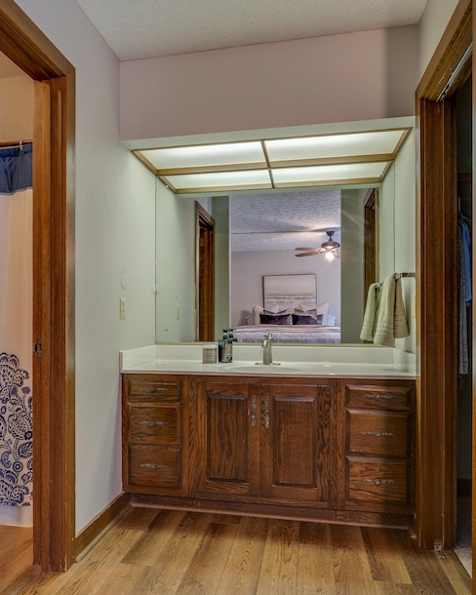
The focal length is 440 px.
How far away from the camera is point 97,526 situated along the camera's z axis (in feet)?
6.86

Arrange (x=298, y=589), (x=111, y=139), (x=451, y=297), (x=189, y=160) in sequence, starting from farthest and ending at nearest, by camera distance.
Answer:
(x=189, y=160)
(x=111, y=139)
(x=451, y=297)
(x=298, y=589)

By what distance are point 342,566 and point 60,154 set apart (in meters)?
2.20

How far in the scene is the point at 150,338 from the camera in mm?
2958

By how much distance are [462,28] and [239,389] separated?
1831mm

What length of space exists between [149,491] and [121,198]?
5.57 feet

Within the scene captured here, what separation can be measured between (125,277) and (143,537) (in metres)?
1.42

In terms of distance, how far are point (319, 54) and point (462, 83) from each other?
74cm

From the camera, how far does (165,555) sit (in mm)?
1939

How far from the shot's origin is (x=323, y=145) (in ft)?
8.73

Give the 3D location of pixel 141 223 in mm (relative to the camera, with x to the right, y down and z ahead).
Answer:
(-628, -475, 2854)

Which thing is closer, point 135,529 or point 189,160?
point 135,529

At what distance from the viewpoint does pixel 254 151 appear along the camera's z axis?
274 centimetres

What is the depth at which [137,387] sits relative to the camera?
248 cm

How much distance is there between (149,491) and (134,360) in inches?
30.2

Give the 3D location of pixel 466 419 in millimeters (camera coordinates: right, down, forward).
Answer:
(1425, 768, 2709)

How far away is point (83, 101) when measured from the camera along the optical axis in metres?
2.14

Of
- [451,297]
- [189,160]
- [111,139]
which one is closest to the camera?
[451,297]

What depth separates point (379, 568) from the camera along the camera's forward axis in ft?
6.08

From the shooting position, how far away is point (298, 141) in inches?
103

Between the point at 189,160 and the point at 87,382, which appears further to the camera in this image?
the point at 189,160

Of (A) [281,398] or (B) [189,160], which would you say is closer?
(A) [281,398]

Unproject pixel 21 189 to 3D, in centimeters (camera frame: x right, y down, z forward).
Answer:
(-115, -57, 232)
